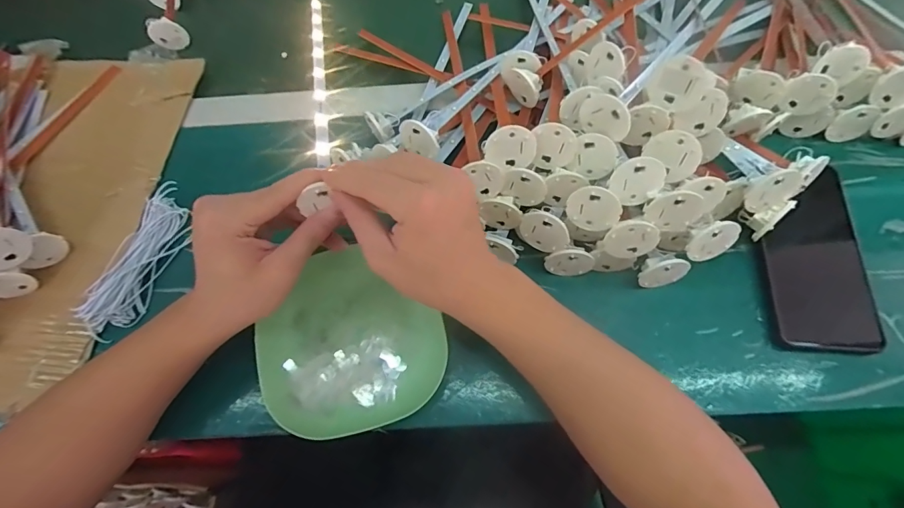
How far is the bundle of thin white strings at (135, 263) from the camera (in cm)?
38.3
